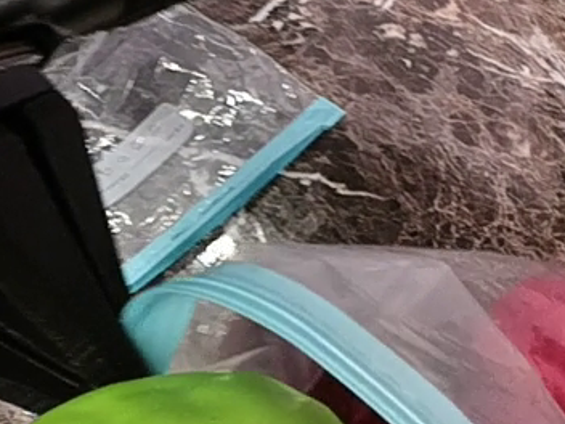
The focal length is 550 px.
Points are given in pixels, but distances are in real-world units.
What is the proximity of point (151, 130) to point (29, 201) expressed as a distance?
193mm

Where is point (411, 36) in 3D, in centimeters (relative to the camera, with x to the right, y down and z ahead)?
(7.1, -9.3, 28.0)

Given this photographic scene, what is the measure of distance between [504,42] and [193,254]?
0.195 metres

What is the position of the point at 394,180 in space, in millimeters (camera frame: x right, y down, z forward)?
(51, -14, 249)

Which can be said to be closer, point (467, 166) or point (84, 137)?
point (84, 137)

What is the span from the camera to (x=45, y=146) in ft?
0.343

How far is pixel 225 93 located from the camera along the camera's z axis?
283 mm

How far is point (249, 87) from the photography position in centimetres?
28.2

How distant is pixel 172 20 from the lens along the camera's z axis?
1.032ft

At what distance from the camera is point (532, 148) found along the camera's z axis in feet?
0.800

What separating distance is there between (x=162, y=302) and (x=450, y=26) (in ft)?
0.782

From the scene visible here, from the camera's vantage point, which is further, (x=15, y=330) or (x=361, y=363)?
(x=15, y=330)

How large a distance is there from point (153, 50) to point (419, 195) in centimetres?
17.3

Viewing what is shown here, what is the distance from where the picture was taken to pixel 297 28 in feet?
0.968

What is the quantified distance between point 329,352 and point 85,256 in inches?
2.12

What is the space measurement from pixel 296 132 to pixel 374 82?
0.163 feet

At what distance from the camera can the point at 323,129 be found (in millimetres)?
262

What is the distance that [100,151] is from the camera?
0.930 feet

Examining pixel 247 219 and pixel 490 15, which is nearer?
pixel 247 219

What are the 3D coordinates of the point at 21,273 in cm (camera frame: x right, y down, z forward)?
(-4.8, 1.1, 9.3)

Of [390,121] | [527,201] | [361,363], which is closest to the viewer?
[361,363]

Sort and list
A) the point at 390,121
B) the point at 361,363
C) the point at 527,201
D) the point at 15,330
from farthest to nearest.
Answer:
the point at 390,121
the point at 527,201
the point at 15,330
the point at 361,363

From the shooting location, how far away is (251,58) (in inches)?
11.43
